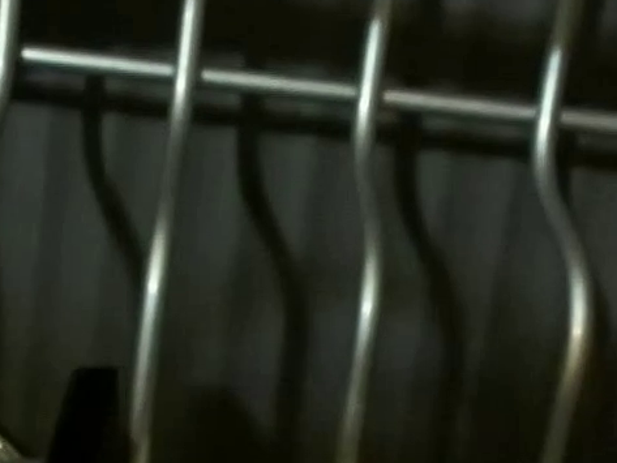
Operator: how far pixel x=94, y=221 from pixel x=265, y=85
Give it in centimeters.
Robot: ~4.4 cm.
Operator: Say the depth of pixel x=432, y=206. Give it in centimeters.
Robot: ~19.5 cm.
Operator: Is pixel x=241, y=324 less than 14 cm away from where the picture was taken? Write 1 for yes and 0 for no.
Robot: 0
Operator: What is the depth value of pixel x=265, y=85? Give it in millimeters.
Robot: ~181 mm.
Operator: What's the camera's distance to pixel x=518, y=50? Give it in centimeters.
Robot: ~19.2 cm.
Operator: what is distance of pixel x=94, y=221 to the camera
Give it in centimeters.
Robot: ~19.0 cm.
